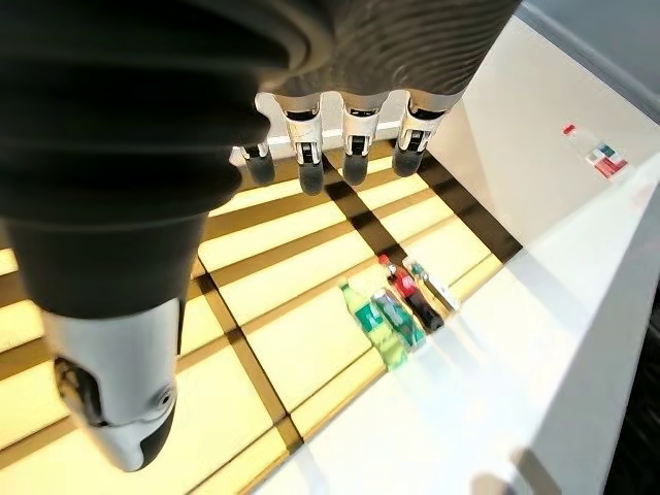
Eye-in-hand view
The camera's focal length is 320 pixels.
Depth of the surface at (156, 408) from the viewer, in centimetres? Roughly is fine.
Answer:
7 centimetres.
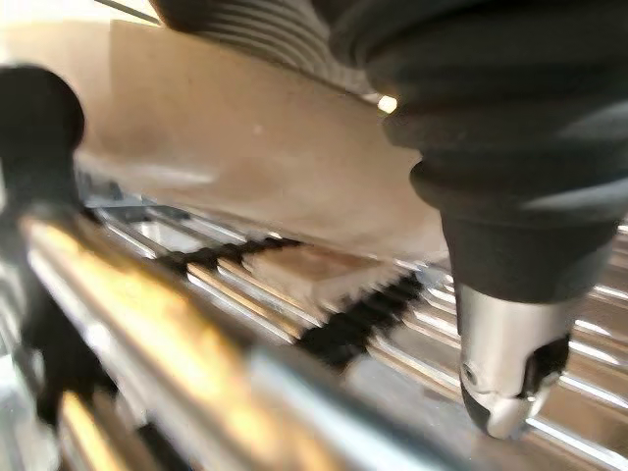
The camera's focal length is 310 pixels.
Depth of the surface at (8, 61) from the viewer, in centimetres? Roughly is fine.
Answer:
8 centimetres.
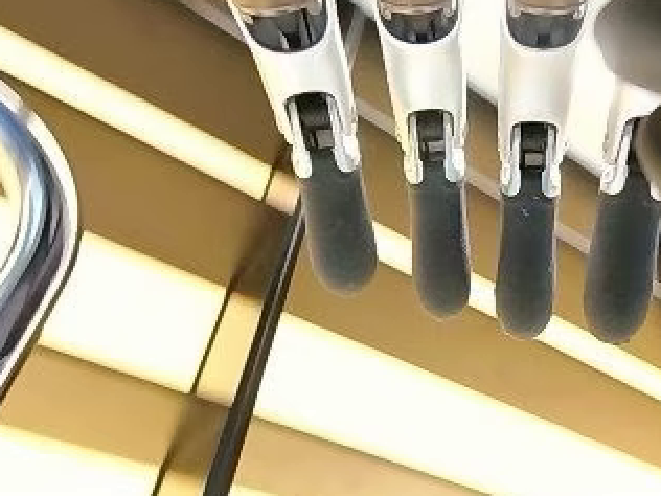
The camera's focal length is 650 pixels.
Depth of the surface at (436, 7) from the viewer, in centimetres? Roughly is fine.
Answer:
13 centimetres.
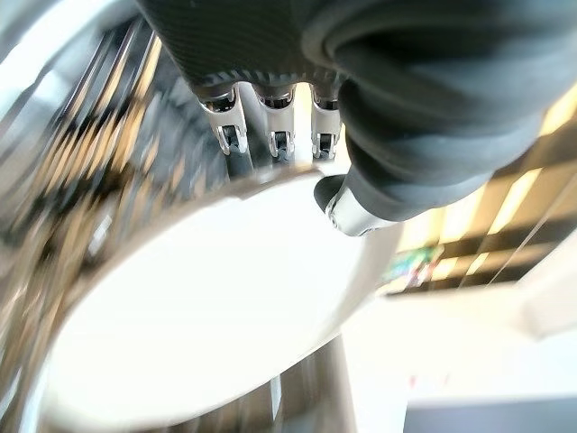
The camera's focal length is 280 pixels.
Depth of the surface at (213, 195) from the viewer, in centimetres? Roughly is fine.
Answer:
13 centimetres.
